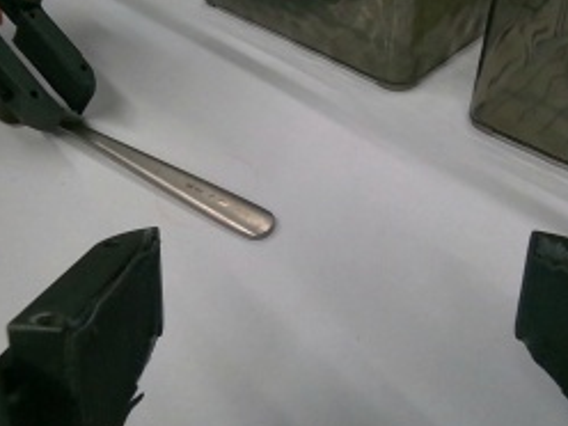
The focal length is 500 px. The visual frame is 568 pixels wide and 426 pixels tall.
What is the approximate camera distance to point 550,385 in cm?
12.5

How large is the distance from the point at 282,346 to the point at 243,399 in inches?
0.71

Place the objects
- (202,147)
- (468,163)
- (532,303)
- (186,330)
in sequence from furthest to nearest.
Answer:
(202,147) > (468,163) > (186,330) > (532,303)

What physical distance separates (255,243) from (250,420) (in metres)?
0.059

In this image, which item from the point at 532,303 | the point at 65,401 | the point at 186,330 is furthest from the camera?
the point at 186,330

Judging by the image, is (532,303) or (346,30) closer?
(532,303)

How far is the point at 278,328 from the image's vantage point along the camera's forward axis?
0.479ft

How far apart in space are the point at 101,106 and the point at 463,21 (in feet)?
0.557

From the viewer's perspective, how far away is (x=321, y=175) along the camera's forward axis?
0.615 feet

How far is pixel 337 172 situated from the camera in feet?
0.614

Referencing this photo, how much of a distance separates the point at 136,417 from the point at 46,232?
0.084m

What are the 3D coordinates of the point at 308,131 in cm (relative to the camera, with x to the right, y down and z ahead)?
(1.0, -3.3, 20.5)

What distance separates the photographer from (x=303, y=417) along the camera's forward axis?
12.7cm

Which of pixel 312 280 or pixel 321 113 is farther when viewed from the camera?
pixel 321 113

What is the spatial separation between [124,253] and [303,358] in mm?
74

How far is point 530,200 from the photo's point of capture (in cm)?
16.8

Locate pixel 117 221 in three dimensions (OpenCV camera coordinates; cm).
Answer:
(-6.1, 0.3, 18.3)

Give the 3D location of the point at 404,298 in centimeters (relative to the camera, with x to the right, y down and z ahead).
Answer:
(3.6, 2.6, 14.8)

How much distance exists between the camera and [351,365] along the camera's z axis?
13.6cm

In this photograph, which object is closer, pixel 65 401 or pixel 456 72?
pixel 65 401

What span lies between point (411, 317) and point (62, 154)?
158mm

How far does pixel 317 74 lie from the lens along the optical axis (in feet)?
0.762

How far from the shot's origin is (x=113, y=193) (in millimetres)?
193
